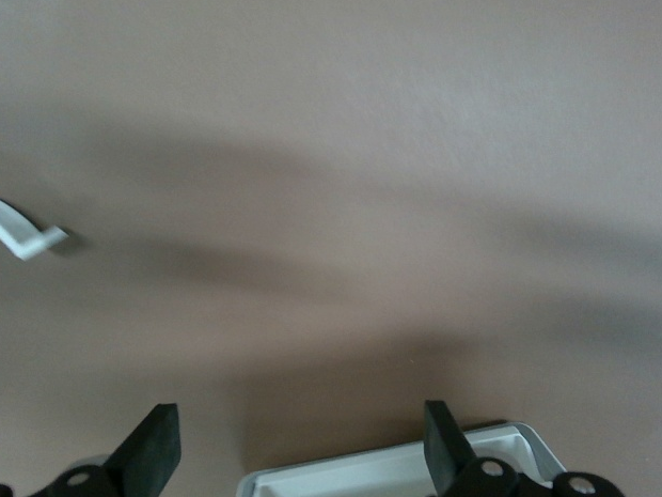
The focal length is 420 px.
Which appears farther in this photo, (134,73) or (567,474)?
(134,73)

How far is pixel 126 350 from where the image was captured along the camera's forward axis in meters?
0.35

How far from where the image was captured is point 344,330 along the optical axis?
364 mm

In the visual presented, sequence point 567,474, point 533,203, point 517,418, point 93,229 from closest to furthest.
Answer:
point 567,474 < point 93,229 < point 533,203 < point 517,418

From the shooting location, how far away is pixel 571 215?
35.0 centimetres

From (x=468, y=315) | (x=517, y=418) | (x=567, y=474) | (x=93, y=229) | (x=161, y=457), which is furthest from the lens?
(x=517, y=418)

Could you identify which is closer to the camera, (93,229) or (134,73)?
(134,73)

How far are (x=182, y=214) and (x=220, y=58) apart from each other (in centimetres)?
11.9

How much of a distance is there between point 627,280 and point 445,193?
193 millimetres

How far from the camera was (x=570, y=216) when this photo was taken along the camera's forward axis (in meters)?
0.35

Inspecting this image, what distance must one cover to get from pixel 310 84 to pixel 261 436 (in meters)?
0.31

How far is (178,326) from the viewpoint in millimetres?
350

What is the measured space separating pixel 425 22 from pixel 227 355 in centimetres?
30.8

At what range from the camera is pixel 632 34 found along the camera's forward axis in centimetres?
31.4

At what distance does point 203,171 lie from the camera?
0.32m

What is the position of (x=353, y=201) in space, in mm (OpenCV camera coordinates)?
(18, -38, 333)

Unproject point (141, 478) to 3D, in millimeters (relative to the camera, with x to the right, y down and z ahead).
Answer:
(-55, 67, 119)

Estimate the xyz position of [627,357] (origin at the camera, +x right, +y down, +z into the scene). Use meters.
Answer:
(0.285, 0.105, 0.394)

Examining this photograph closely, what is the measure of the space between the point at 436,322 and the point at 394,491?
0.16m

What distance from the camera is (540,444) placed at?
1.226ft

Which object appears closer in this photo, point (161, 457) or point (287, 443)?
point (161, 457)

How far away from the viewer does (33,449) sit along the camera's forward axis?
37.2cm

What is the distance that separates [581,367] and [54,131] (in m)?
0.49
